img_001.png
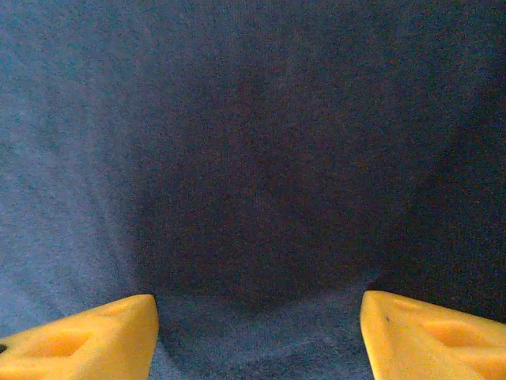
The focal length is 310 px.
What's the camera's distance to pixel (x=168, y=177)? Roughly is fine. 0.09 meters
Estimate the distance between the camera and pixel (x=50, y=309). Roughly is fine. 0.10 meters
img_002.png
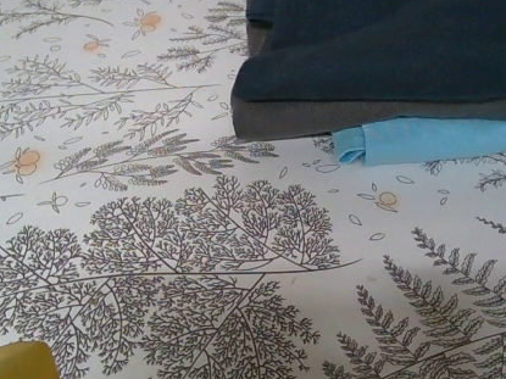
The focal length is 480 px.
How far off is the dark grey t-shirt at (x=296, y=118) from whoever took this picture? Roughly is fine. 0.22 meters
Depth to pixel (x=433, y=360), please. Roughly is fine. 0.16 meters
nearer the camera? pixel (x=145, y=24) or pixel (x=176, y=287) pixel (x=176, y=287)
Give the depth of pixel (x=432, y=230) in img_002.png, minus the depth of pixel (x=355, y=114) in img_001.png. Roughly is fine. 0.11 meters
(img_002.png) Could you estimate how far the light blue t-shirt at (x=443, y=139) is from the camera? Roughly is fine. 0.21 meters
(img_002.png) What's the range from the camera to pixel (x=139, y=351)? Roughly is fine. 0.17 meters
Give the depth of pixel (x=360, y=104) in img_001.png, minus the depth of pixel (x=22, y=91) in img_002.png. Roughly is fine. -0.20 meters
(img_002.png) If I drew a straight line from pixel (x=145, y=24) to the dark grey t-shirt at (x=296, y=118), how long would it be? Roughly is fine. 0.16 meters
